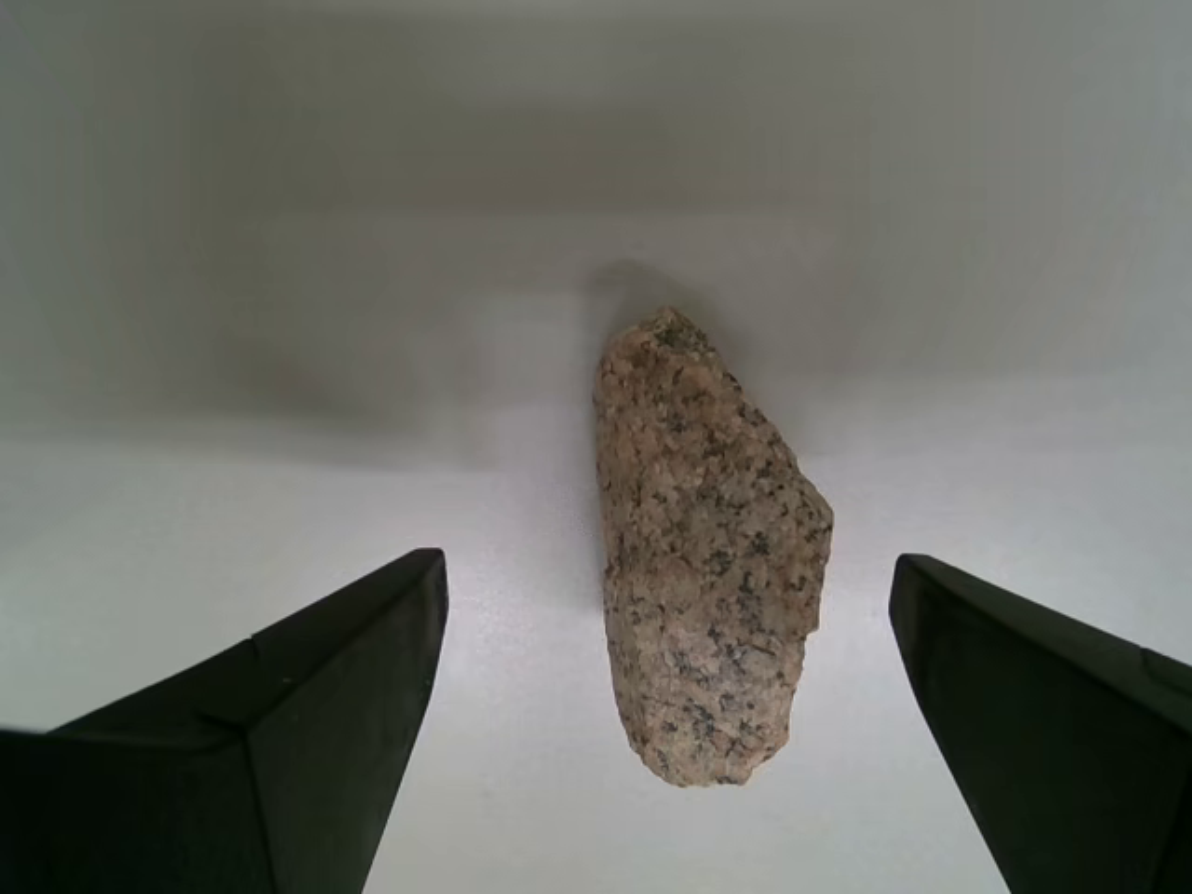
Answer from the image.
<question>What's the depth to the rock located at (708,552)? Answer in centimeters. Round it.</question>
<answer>11 centimeters</answer>
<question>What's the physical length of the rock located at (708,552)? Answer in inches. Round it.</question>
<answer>3 inches</answer>
